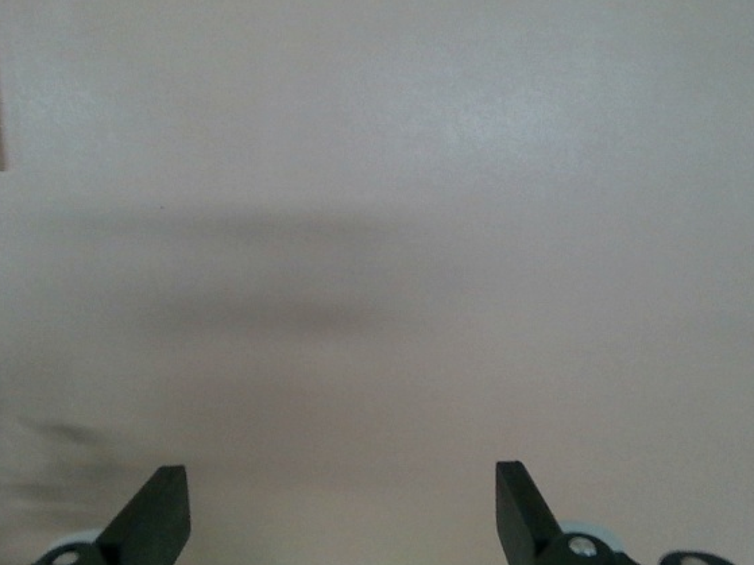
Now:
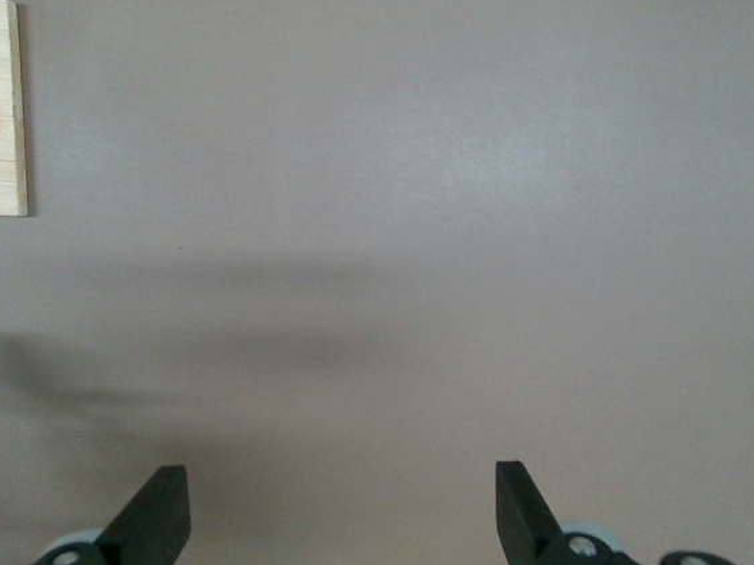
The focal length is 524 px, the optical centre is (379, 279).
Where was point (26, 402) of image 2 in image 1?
[5, 367]
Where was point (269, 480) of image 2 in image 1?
[258, 450]
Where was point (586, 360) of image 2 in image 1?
[592, 333]
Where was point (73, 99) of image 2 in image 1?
[39, 39]
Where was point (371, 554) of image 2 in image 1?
[363, 525]
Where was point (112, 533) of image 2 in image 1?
on the gripper
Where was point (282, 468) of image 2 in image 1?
[272, 438]
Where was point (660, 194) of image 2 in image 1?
[683, 156]
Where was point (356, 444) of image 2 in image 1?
[349, 415]
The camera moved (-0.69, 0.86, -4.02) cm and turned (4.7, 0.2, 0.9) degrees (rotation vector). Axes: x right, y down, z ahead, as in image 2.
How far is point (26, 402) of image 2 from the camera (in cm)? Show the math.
Same point in image 1: (5, 367)
Lens distortion: small
Without the rotation = (5, 367) rotated by (-4.7, -0.2, -0.9) degrees = (-3, 418)
Shift in x = -3 - 26 = -29 px
Pixels from centre = -3 - 379 = -382 px
Depth = (focal length × move right - pixels from centre × move ahead) / shift = (524 × (-0.69) - (-382) × (-4.02)) / (-29) = (-361.56 - 1535.64) / (-29) = -1897.2 / (-29) = 65.4 cm
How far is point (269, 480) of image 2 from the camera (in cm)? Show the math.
Same point in image 1: (258, 450)
Lens distortion: small
Without the rotation = (258, 450) rotated by (-4.7, -0.2, -0.9) degrees = (255, 501)
Shift in y = 501 - 480 = 21 px
Pixels from centre = 501 - 279 = 222 px
Depth = (focal length × move down - pixels from centre × move ahead) / shift = (524 × 0.86 - 222 × (-4.02)) / 21 = (450.64 - (-892.44)) / 21 = 1343.08 / 21 = 64.0 cm
